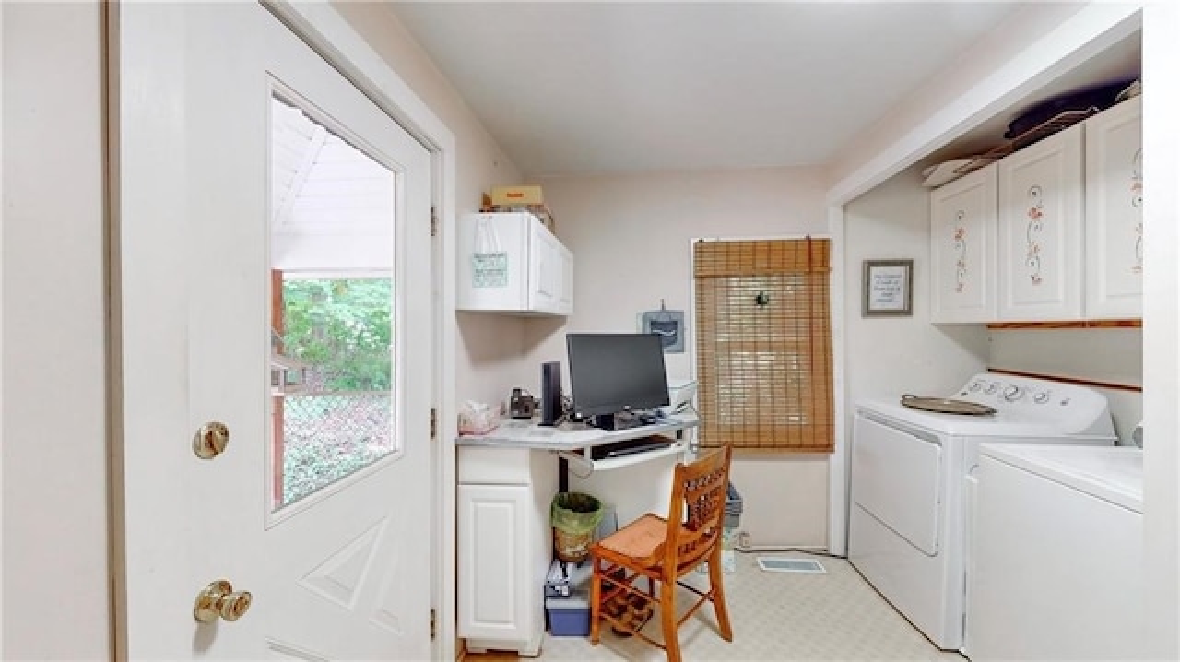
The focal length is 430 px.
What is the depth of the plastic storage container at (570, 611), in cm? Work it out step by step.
Edges: (573, 593), (573, 637)
Real span ~ 19.3 cm
Span in the image = 637 - 593 = 44 px
Depth = focal length * real span / span in the image = 430 * 19.3 / 44 = 188.6 cm
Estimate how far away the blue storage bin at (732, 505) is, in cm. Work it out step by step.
Edges: (730, 482), (726, 528)
Real span ~ 26.3 cm
Span in the image = sqrt((730 - 726)**2 + (528 - 482)**2) = 46 px
Depth = focal length * real span / span in the image = 430 * 26.3 / 46 = 245.8 cm
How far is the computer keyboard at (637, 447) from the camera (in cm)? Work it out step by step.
Edges: (590, 456), (674, 440)
Real span ~ 38.4 cm
Span in the image = sqrt((674 - 590)**2 + (456 - 440)**2) = 86 px
Depth = focal length * real span / span in the image = 430 * 38.4 / 86 = 192.0 cm
